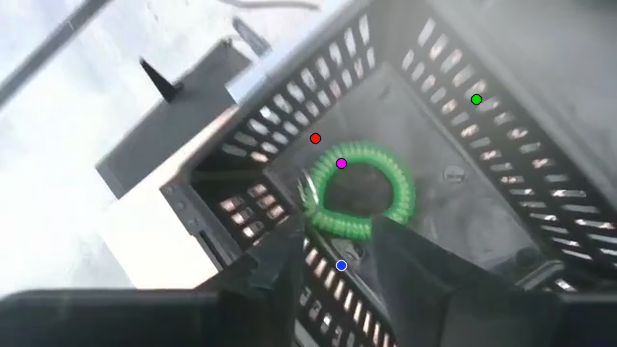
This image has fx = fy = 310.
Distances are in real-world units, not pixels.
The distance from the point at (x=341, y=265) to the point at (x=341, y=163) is 5.4 cm.
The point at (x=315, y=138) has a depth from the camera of 16.2 cm.
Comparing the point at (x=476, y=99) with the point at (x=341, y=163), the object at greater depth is the point at (x=341, y=163).
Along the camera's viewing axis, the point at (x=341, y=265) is 16.1 cm out.
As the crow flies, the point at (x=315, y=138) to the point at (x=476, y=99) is 7.6 cm.
